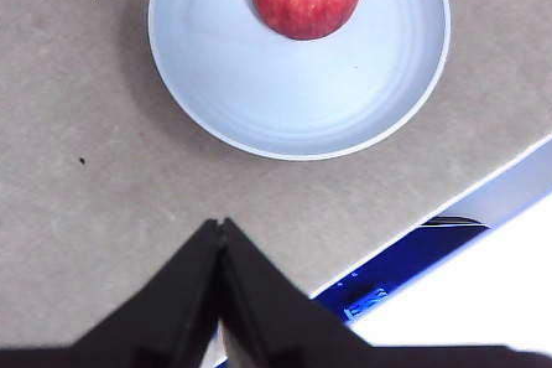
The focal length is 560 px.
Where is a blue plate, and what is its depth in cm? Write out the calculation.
Location: (234, 62)
Edge pixels: (147, 22), (449, 22)
Size in the image = 449 - 147 = 302 px
Actual size ≈ 19.9 cm
Distance from the camera = focal length · actual size / size in the image = 560 · 19.9 / 302 = 36.9 cm
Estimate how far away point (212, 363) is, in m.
0.111
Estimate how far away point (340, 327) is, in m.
0.083
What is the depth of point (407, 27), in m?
0.386
